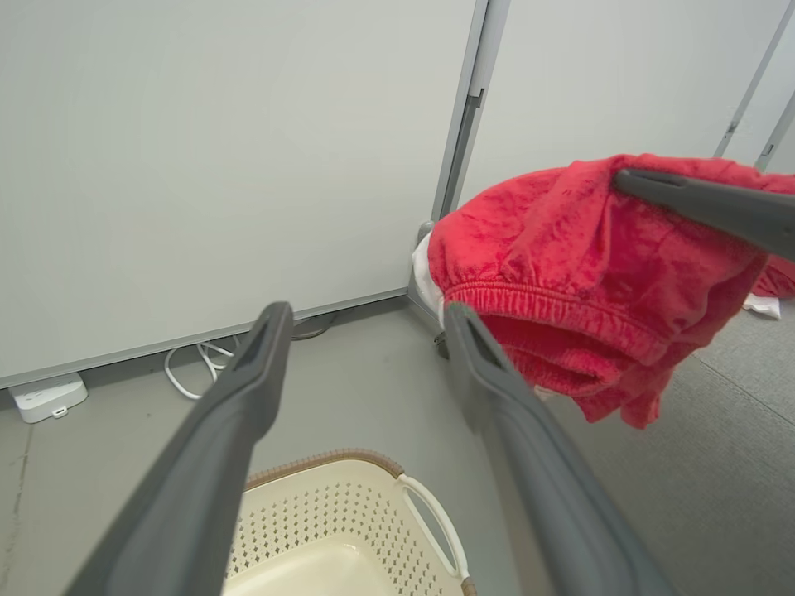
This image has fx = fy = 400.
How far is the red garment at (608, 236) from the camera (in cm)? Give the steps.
Real size ≈ 11.1 cm
Edge pixels: (528, 174), (723, 324)
Apparent size = √((723 − 528)² + (324 − 174)²) = 246 px
Distance = focal length × real size ÷ apparent size = 400 × 11.1 ÷ 246 = 18.0 cm
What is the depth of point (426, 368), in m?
0.82
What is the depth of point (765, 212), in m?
0.14
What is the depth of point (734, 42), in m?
1.02
